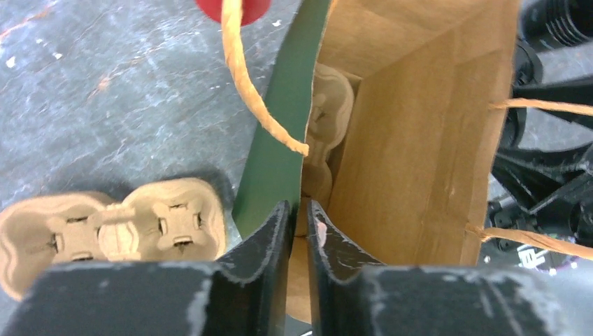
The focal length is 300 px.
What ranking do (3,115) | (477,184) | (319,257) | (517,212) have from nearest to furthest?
1. (319,257)
2. (477,184)
3. (3,115)
4. (517,212)

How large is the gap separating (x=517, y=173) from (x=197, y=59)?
0.38 meters

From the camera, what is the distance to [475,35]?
0.20 metres

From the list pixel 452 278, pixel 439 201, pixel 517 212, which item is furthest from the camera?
pixel 517 212

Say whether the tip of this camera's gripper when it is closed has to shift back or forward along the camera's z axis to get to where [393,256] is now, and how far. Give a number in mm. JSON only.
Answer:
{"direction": "forward", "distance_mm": 78}

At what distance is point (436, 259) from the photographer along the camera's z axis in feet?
0.61

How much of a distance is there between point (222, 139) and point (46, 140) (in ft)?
0.66

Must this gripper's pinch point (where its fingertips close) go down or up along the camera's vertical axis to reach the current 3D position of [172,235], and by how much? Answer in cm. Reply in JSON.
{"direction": "down", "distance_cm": 5.9}

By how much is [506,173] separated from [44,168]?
1.623 ft

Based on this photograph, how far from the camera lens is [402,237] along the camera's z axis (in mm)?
223

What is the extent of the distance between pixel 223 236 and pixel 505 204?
45.4 centimetres

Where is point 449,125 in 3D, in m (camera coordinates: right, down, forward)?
(0.100, -0.029, 0.203)

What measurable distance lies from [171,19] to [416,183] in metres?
0.35

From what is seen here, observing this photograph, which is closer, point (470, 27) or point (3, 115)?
point (470, 27)

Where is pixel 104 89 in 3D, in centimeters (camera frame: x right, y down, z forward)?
(-24.0, -9.7, 36.5)

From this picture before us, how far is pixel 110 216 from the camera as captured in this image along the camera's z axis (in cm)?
31.0

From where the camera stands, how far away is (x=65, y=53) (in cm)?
35.5

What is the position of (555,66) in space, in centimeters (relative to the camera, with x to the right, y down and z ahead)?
(43.5, -17.6, 51.2)

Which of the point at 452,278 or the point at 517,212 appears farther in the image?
the point at 517,212

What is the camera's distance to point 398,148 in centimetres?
25.7

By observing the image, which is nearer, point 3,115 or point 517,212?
point 3,115

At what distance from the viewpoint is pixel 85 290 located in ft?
0.10

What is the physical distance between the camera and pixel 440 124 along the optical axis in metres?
0.21

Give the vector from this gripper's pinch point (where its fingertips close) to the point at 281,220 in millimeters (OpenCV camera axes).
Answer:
(-5, 1, -37)

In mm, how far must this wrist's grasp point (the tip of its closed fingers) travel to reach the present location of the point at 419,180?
114

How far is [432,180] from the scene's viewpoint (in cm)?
20.6

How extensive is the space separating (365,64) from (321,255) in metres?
0.29
